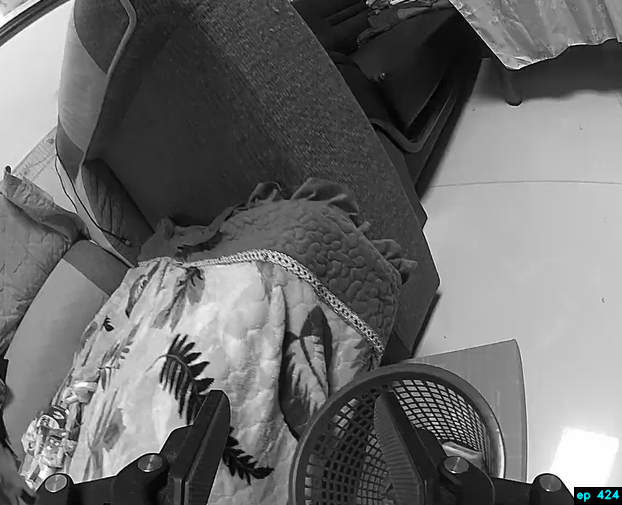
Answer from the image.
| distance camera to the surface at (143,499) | 54 millimetres |
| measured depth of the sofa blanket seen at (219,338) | 335 millimetres |
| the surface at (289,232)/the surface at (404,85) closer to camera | The surface at (289,232) |
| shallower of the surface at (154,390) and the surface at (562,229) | The surface at (154,390) |
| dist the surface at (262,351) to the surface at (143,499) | 280 millimetres |
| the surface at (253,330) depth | 335 millimetres |
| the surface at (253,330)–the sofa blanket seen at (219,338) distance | 37 millimetres |
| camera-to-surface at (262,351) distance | 330 millimetres |
